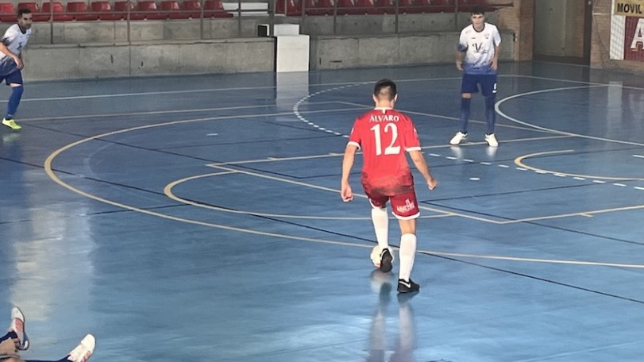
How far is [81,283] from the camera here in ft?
40.8

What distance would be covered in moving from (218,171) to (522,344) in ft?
28.7

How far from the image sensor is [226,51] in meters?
32.6

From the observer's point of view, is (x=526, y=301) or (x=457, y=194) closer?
(x=526, y=301)

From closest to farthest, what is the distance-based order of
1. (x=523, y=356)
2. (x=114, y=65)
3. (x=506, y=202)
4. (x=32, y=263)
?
(x=523, y=356)
(x=32, y=263)
(x=506, y=202)
(x=114, y=65)

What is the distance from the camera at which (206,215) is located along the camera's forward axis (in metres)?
15.7

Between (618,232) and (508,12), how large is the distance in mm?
23662

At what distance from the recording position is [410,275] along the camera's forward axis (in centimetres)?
1255

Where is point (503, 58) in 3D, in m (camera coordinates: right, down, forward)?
(4.90, -3.31, 37.57)

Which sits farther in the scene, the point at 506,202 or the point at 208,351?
the point at 506,202

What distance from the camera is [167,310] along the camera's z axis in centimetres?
1153

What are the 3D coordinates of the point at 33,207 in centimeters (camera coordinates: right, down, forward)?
(-330, 30, 1597)

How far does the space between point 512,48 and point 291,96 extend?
11427 millimetres

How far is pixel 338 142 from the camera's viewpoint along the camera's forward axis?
21684mm

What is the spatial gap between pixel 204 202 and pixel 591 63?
21.8 meters

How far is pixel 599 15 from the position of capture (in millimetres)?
36000

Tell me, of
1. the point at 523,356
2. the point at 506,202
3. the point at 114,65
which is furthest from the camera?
the point at 114,65

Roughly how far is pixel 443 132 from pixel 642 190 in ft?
19.2

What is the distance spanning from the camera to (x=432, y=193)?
17250 millimetres

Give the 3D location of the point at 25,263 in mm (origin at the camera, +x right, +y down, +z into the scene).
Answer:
(-2806, 784, 13179)

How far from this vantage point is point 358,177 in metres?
18.4

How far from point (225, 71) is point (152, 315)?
21.7m

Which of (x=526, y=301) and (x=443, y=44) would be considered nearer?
(x=526, y=301)
